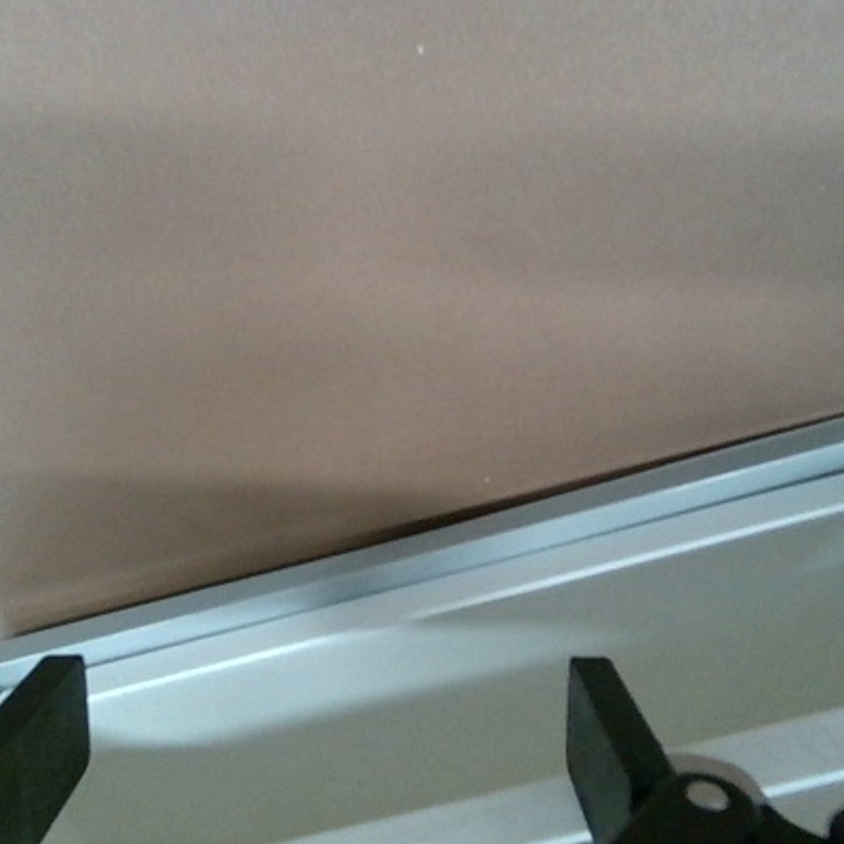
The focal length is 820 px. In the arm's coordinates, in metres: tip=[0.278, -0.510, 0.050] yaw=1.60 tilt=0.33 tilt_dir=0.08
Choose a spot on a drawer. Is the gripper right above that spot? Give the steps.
Drawer: at (436, 565)
Where the gripper would land: (334, 561)
Error right in the picture ≈ 0.026 m
Error up in the picture ≈ -0.002 m
Picture right, in the arm's axes = (cos(yaw), sin(yaw)) = (cos(1.60), sin(1.60)) = (-0.029, 1.000)
Picture up, in the arm's axes = (-sin(yaw), cos(yaw)) = (-1.000, -0.029)
Move = error right × picture right + error up × picture up = 0.026 × (-0.029, 1.000) + (-0.002) × (-1.000, -0.029) = (0.001, 0.026) m
Goal = tip + move = (0.278, -0.510) + (0.001, 0.026) = (0.279, -0.484) m
Distance to move = √(0.001² + 0.026²) = 0.026 m
Lined up (within 0.02 m)? 0.026 ≥ 0.02, so no
